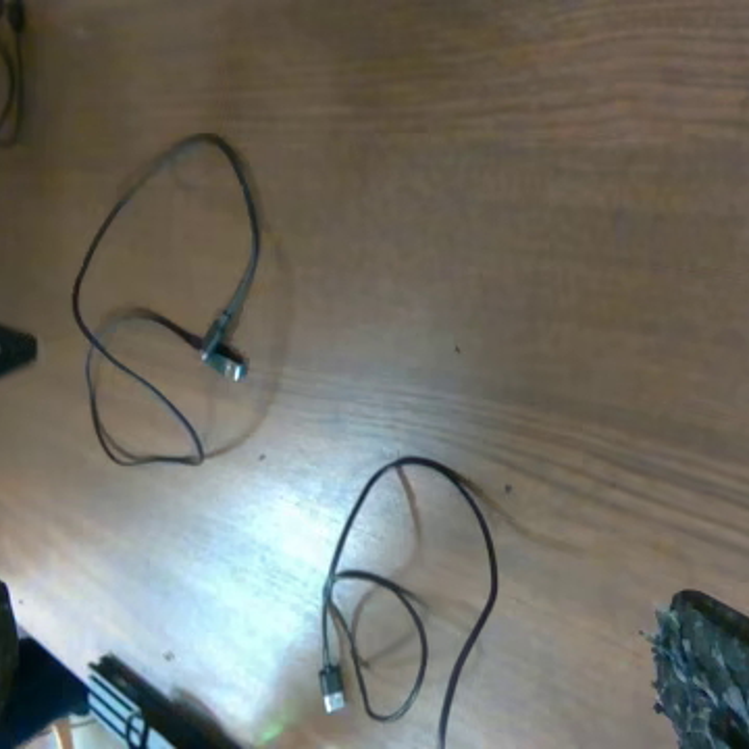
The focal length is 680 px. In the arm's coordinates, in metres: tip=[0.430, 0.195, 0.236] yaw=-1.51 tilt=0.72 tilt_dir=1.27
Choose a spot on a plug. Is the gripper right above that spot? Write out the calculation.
Plug: pixel (333, 685)
Going straight down, the gripper lands at: (718, 369)
Error right in the picture ≈ -0.211 m
Error up in the picture ≈ -0.247 m
Picture right, in the arm's axes = (cos(yaw), sin(yaw)) = (cos(-1.51), sin(-1.51)) = (0.061, -0.998)
Picture up, in the arm's axes = (-sin(yaw), cos(yaw)) = (0.998, 0.061)
Move = error right × picture right + error up × picture up = -0.211 × (0.061, -0.998) + (-0.247) × (0.998, 0.061) = (-0.259, 0.196) m
Target = tip + move = (0.430, 0.195) + (-0.259, 0.196) = (0.171, 0.391) m
Distance to move = √((-0.259)² + 0.196²) = 0.325 m
Lined up (within 0.02 m)? 0.325 ≥ 0.02, so no
